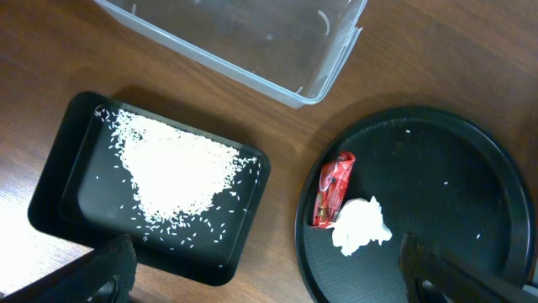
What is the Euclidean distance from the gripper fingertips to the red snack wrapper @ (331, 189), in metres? Roughly 0.292 metres.
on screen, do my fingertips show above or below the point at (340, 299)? Above.
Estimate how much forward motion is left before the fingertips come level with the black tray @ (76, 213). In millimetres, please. Roughly 225 millimetres.
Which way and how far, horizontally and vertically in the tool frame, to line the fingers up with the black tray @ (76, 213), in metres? Left by 0.266 metres, down by 0.167 metres.
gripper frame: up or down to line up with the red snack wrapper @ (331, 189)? Down.
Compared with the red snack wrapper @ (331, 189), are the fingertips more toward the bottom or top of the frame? Bottom.
